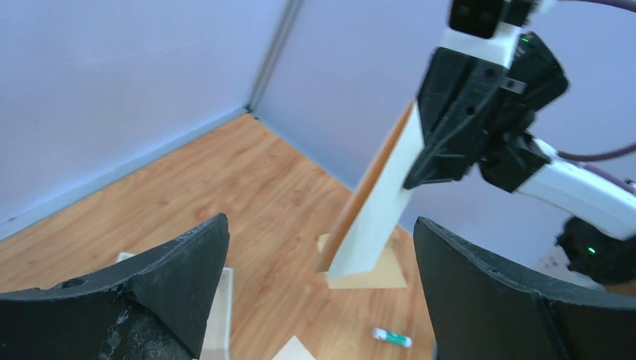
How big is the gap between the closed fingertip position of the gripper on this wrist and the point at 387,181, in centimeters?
6.9

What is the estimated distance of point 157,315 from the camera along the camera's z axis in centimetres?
8.4

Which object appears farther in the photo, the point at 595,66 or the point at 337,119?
the point at 337,119

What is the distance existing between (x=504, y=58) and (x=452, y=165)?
0.091 m

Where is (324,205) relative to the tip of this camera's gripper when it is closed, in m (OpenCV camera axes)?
(0.003, 0.039, 0.680)

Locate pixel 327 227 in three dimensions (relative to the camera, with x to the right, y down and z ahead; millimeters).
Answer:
(8, 107, 779)

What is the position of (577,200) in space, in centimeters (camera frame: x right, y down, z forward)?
(31.2, 2.2, 39.5)

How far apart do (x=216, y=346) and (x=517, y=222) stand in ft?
2.576

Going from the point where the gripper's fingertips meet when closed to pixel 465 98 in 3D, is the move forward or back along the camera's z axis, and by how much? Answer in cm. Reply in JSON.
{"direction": "forward", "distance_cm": 10.3}

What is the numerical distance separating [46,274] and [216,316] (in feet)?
0.799

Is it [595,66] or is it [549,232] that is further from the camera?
[549,232]

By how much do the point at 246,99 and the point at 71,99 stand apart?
0.536 m

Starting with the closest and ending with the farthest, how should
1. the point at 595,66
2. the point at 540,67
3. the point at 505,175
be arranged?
the point at 540,67, the point at 505,175, the point at 595,66

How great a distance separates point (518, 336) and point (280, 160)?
814 millimetres

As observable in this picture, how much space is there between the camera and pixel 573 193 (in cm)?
39.0

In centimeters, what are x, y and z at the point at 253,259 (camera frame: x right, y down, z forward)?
(-13.6, 14.7, 62.5)

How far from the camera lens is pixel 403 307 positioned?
721 millimetres

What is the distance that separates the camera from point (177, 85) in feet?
2.080

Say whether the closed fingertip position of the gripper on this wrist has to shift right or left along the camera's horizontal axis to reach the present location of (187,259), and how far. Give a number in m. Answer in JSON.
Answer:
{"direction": "left", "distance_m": 0.041}

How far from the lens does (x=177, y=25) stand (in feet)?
1.750

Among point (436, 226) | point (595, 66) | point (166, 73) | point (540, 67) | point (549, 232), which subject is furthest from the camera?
point (549, 232)

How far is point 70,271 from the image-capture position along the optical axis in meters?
0.468

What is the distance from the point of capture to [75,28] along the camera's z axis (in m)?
0.392

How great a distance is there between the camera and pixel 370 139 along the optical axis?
0.908m

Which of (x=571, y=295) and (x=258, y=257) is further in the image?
(x=258, y=257)

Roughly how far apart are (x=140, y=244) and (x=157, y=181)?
0.487ft

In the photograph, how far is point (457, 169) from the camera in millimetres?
279
